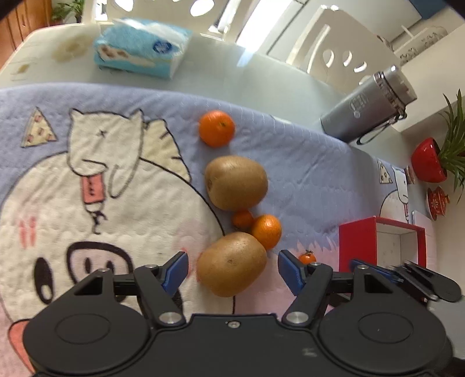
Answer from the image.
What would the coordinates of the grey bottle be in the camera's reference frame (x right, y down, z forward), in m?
(0.219, -0.157, 0.275)

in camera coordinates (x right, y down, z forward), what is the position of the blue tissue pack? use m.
(-0.124, -0.213, 0.220)

